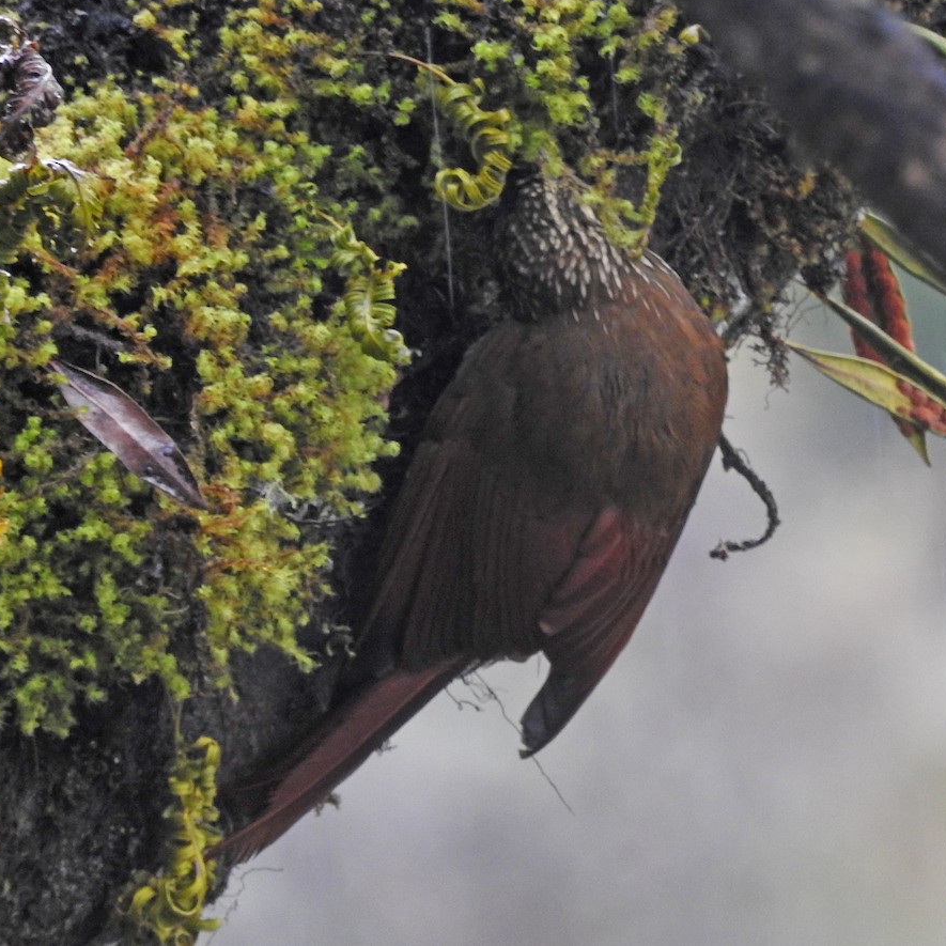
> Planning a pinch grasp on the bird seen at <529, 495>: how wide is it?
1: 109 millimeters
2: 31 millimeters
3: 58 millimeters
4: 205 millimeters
3
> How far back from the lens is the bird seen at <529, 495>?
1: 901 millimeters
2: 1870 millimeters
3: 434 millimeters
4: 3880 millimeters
3
